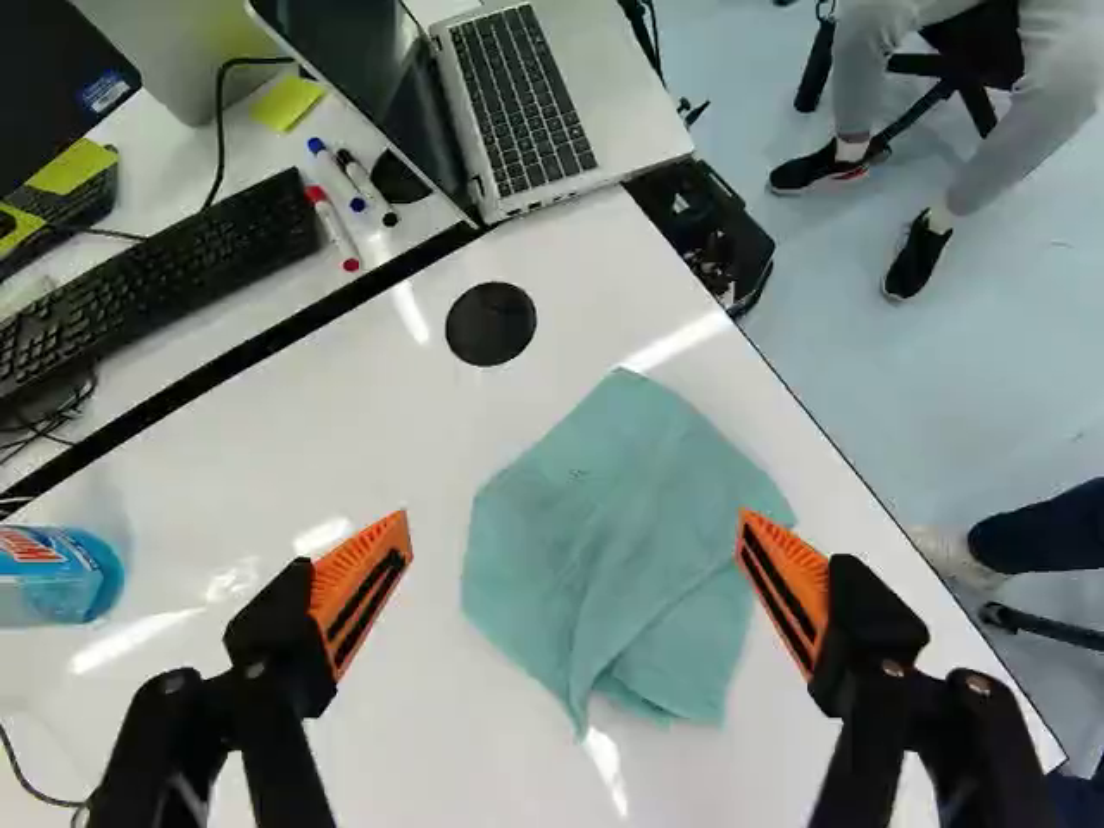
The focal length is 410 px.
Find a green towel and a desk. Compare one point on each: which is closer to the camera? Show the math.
Green towel: pixel (613, 568), depth ≈ 28.3 cm
Desk: pixel (311, 502), depth ≈ 37.0 cm
Compare the depths: 28.3 < 37.0
Answer: green towel
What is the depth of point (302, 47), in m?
0.255
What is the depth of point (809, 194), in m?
1.296
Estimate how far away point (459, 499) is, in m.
0.355
